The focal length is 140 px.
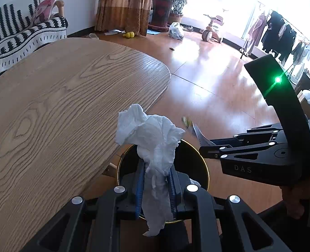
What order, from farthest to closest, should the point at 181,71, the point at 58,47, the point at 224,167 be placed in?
the point at 181,71 > the point at 58,47 > the point at 224,167

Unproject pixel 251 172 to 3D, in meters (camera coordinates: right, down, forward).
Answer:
(0.080, 0.038, 0.090)

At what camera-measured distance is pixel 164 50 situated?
142.0 cm

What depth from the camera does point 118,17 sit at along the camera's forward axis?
1.51m

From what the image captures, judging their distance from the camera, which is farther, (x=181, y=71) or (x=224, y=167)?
(x=181, y=71)

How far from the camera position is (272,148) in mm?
88

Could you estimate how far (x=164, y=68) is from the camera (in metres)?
0.28

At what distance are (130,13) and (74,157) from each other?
6.621ft

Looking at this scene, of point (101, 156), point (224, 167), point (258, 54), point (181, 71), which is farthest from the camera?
point (258, 54)

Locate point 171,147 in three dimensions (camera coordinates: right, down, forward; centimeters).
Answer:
(1.3, 1.7, 11.1)

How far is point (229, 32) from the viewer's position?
2.18 m

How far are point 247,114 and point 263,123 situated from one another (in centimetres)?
20.8

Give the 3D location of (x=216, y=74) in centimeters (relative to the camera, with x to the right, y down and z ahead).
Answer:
(63.9, -54.3, 127.7)

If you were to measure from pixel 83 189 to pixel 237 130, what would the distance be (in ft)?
3.13

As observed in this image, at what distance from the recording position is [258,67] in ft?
0.26

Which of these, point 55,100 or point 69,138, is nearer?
point 69,138

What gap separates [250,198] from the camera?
552mm

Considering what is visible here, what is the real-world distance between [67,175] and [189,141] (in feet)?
2.14

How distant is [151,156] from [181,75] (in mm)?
1112

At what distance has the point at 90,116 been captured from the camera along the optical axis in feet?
0.58

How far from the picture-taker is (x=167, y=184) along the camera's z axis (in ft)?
0.31

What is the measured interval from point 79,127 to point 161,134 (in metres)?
0.12

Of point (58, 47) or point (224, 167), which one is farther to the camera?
point (58, 47)
